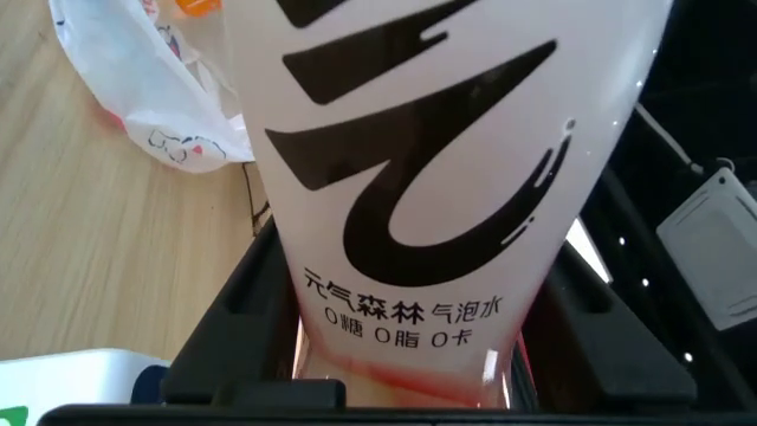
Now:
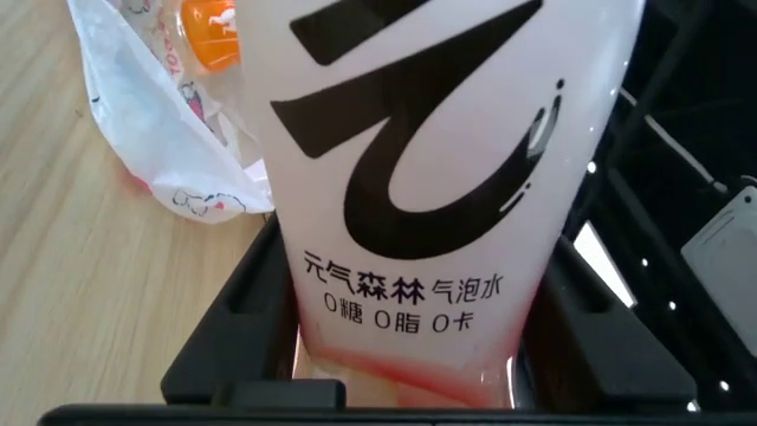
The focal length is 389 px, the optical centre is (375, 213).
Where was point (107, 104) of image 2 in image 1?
[72, 29]
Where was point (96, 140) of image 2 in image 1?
[63, 67]
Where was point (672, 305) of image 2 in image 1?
[645, 282]
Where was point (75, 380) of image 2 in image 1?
[45, 306]
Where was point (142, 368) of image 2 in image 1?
[118, 305]
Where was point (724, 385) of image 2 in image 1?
[688, 356]
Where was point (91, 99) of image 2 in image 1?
[56, 22]
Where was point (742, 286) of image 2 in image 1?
[711, 265]
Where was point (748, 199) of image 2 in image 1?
[722, 180]
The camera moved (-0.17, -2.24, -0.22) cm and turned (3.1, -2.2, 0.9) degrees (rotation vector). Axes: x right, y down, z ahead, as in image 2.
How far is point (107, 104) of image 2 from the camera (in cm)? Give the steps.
Match in image 1: (72, 29)
Lens distortion: small
Without the rotation = (72, 29) rotated by (-3.1, 2.2, -0.9) degrees = (99, 63)
Shift in y = 63 - 104 = -41 px
Pixels from centre = 63 - 213 = -150 px
Depth = (focal length * move down - pixels from centre * move ahead) / shift = (389 * (-2.24) - (-150) * (-0.22)) / (-41) = (-871.36 - 33) / (-41) = -904.36 / (-41) = 22.1 cm
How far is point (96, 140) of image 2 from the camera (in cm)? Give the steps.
Match in image 1: (63, 67)
Lens distortion: small
Without the rotation = (63, 67) rotated by (-3.1, 2.2, -0.9) degrees = (90, 99)
Shift in y = 99 - 140 = -41 px
Pixels from centre = 99 - 213 = -114 px
Depth = (focal length * move down - pixels from centre * move ahead) / shift = (389 * (-2.24) - (-114) * (-0.22)) / (-41) = (-871.36 - 25.08) / (-41) = -896.44 / (-41) = 21.9 cm
